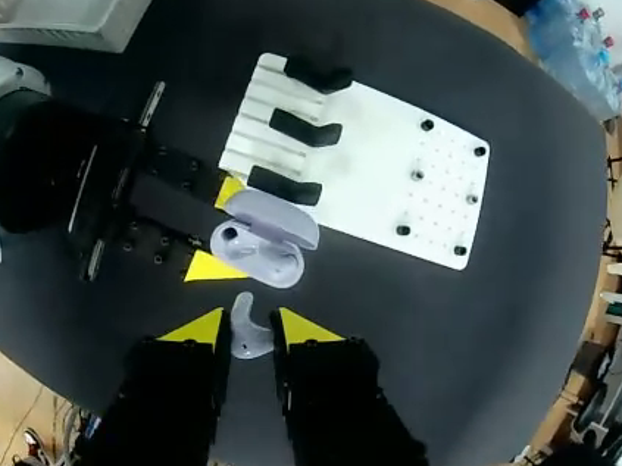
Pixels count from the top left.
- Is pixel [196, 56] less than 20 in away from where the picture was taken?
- yes
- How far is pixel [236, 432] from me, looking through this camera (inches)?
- 12.2 in
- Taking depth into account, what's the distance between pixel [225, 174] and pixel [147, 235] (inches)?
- 2.3 in
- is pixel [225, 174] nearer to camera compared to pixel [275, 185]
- yes
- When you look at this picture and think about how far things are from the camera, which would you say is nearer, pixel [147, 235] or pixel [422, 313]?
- pixel [147, 235]
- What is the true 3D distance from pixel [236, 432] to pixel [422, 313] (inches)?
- 10.1 in
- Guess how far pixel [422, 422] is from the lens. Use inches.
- 13.6 in
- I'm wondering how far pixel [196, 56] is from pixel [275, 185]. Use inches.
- 7.0 in
